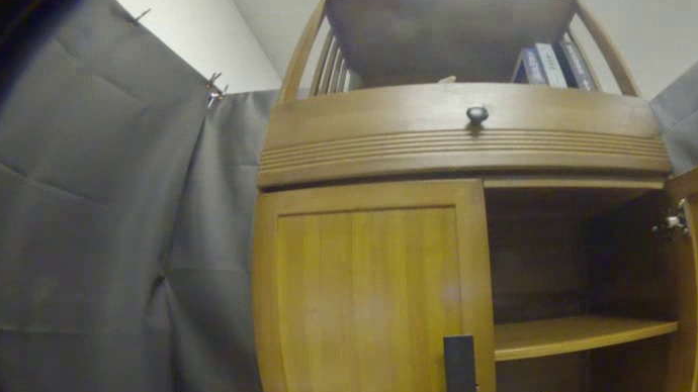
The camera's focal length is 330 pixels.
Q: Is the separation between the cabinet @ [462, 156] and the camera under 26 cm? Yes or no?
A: No
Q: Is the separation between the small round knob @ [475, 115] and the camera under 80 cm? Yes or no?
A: Yes
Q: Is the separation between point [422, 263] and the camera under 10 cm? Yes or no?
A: No
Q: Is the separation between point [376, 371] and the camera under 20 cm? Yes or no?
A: No
